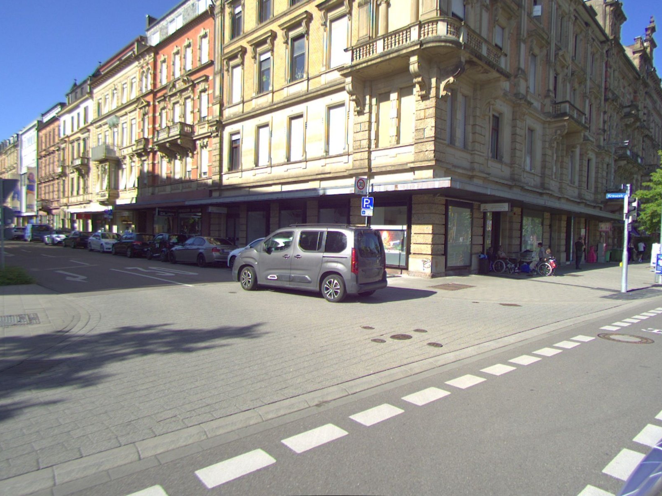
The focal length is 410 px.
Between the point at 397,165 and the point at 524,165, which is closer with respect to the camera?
the point at 397,165

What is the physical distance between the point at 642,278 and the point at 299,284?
16666 mm

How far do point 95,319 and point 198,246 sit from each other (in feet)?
40.8

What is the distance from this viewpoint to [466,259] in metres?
17.4

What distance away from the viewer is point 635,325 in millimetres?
7739

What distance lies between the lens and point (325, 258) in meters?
9.79

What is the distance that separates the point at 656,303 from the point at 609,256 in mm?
23839

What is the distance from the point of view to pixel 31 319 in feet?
22.8

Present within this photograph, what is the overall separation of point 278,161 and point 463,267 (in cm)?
1102

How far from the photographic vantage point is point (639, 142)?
38232mm

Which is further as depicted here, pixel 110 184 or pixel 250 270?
pixel 110 184

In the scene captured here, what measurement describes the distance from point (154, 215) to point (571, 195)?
29.8m

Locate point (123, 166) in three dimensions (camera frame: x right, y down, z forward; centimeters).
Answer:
(-1887, -714, 3772)

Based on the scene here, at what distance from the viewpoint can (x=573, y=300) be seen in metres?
11.0

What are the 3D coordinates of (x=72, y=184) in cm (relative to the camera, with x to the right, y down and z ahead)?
(-3055, -725, 4898)

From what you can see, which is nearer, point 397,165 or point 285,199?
point 397,165

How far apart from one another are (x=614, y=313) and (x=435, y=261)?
6.82 metres

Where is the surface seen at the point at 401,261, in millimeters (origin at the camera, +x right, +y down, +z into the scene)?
(2834, 502, 16425)

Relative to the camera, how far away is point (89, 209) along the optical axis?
37833mm

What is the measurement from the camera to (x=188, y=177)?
29.1m

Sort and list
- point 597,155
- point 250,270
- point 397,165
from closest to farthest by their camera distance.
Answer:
point 250,270 → point 397,165 → point 597,155

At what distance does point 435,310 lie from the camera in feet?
29.1

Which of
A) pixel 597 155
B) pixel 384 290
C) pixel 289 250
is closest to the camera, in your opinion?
pixel 289 250
